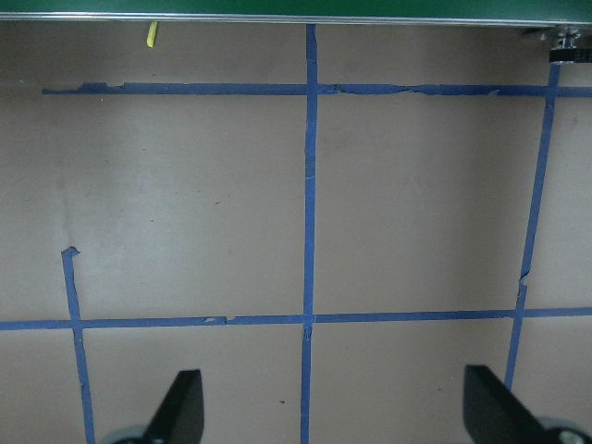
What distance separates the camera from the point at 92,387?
0.481 m

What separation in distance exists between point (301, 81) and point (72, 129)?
0.733 feet

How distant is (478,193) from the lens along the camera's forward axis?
45.1cm

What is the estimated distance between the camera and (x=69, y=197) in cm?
42.6

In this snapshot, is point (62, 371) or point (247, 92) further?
point (62, 371)

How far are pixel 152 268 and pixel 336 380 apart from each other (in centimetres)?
24.5

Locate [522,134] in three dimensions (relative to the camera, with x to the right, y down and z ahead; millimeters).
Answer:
(228, -89, 437)

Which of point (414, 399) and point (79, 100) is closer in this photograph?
point (79, 100)

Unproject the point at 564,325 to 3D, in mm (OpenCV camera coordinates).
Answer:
(310, 121, 498)

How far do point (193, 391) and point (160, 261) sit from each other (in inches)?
13.15

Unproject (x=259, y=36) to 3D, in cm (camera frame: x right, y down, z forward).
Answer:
(-3.8, -17.2, 39.8)

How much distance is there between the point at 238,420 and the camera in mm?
503

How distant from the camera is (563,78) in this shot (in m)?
0.426

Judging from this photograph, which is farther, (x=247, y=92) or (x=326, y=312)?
(x=326, y=312)

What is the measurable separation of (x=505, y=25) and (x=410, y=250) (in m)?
0.228

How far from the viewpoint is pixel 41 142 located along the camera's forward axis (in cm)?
41.0

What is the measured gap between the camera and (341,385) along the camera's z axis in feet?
1.641

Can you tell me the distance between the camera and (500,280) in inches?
18.85

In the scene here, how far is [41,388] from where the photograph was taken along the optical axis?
47.8cm

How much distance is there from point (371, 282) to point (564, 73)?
0.287 meters

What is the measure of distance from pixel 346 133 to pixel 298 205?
0.087 metres
